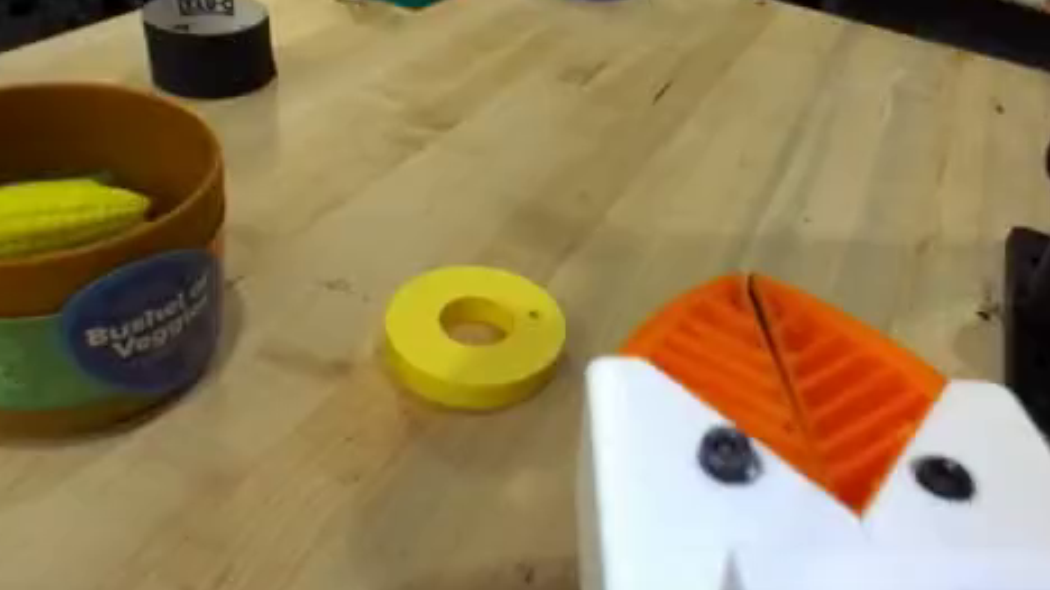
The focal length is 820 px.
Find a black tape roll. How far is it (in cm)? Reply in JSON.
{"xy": [207, 45], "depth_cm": 56.2}
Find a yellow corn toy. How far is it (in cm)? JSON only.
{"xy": [32, 214], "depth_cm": 33.7}
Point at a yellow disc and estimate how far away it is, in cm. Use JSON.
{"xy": [474, 330], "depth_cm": 41.6}
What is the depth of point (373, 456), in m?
0.348
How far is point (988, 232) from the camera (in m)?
0.567
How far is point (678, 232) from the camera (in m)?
0.518
